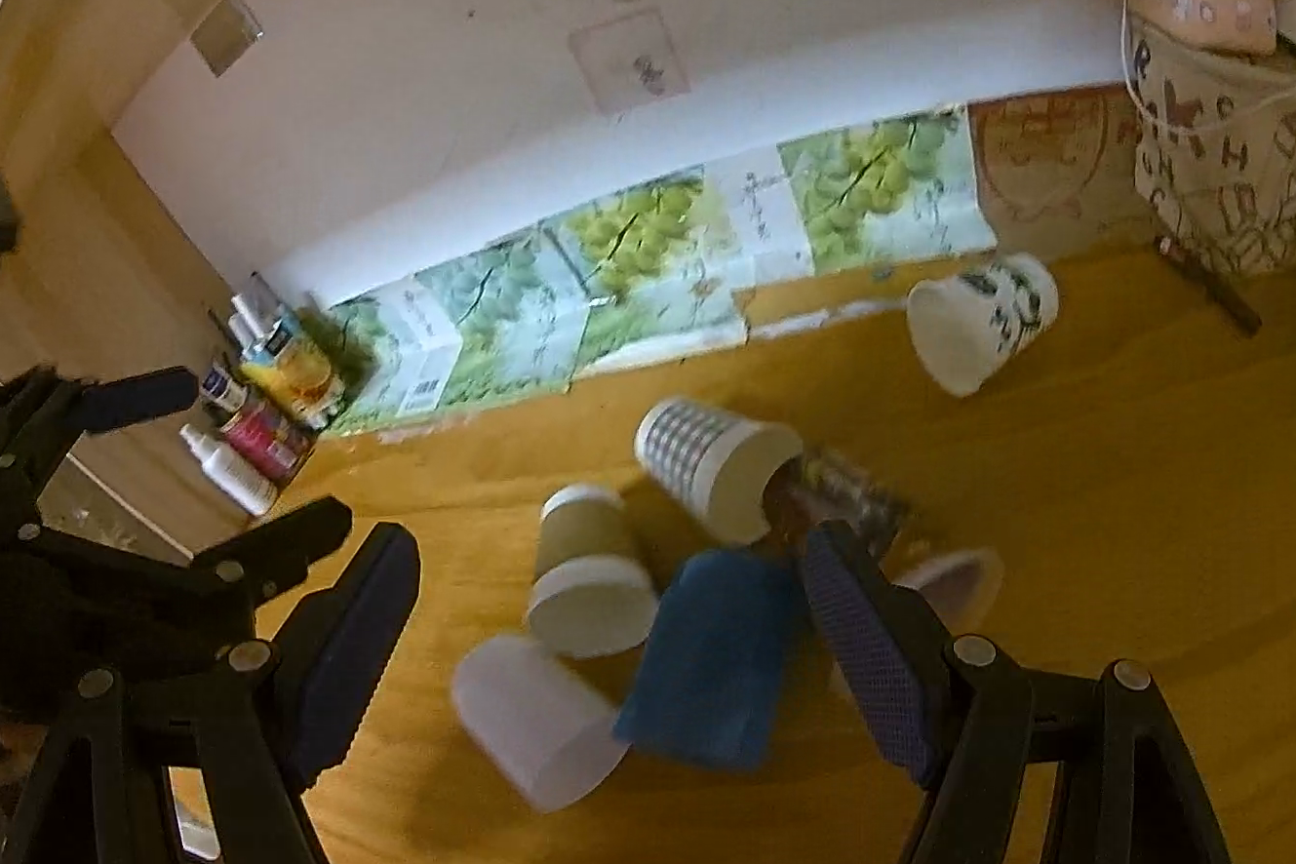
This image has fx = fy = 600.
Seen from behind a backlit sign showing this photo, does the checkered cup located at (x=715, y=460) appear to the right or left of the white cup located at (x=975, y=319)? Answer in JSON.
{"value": "right"}

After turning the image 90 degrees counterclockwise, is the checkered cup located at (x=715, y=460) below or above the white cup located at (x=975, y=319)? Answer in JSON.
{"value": "below"}

